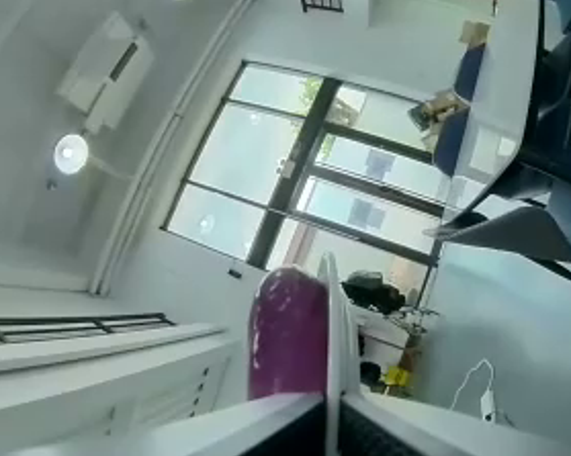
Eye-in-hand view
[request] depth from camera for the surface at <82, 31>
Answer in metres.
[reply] roughly 3.93 meters
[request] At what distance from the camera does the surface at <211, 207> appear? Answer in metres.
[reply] roughly 5.27 meters
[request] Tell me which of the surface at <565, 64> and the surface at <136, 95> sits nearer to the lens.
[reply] the surface at <565, 64>
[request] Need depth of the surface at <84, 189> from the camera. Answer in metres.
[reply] roughly 4.93 meters
